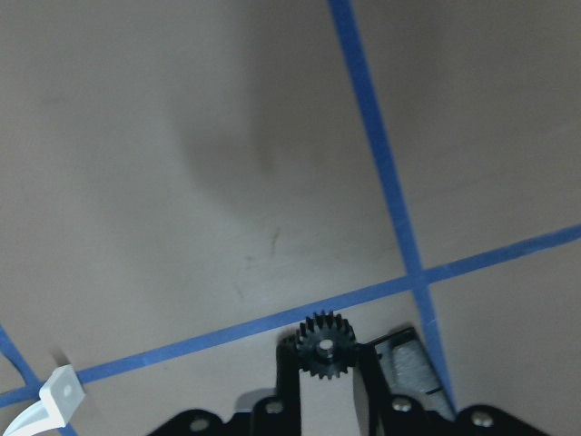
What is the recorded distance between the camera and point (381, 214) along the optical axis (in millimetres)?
230

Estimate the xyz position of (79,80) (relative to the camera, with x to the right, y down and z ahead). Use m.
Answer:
(-0.100, -0.065, 0.197)

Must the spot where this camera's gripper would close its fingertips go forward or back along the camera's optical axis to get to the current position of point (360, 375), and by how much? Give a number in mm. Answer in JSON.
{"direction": "back", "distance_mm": 25}

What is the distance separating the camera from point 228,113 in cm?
20.6

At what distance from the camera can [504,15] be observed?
7.81 inches

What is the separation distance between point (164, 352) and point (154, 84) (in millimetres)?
154

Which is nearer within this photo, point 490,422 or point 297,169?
point 490,422

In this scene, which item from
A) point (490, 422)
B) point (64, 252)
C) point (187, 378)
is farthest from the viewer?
point (187, 378)

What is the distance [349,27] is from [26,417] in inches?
11.08

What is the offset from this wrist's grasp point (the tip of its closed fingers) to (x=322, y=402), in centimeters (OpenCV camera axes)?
(0.7, 6.2, 11.4)

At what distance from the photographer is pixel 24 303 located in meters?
0.236

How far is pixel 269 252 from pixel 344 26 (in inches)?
4.73

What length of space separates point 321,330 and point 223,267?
0.100 metres

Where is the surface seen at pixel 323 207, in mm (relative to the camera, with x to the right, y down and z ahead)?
(17, -7, 227)

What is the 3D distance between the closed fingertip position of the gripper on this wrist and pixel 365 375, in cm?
3.0

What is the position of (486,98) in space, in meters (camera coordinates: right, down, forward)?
(0.097, -0.061, 0.212)

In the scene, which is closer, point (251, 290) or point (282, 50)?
point (282, 50)

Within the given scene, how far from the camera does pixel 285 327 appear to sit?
0.252 m

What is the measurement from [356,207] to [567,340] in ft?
0.559

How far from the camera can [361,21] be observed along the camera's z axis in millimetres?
196

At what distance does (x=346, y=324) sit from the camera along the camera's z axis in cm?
15.4

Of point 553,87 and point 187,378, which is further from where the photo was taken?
point 187,378

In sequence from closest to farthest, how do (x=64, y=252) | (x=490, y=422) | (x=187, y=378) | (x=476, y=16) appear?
(x=490, y=422) < (x=476, y=16) < (x=64, y=252) < (x=187, y=378)

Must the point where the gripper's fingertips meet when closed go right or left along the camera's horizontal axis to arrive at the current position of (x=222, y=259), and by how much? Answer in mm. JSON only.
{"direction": "left", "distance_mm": 51}

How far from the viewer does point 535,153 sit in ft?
0.733

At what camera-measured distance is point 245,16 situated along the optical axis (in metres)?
0.192

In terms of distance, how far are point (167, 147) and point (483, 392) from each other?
253 mm
